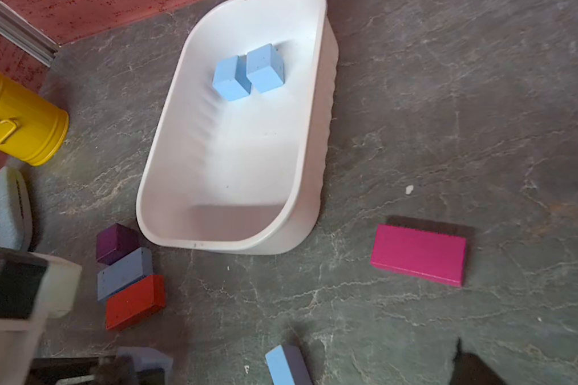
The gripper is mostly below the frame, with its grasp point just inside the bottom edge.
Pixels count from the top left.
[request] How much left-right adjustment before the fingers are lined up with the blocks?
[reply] 0.2 centimetres to the left or so.
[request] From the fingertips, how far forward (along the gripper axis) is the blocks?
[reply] Still 10.9 centimetres.
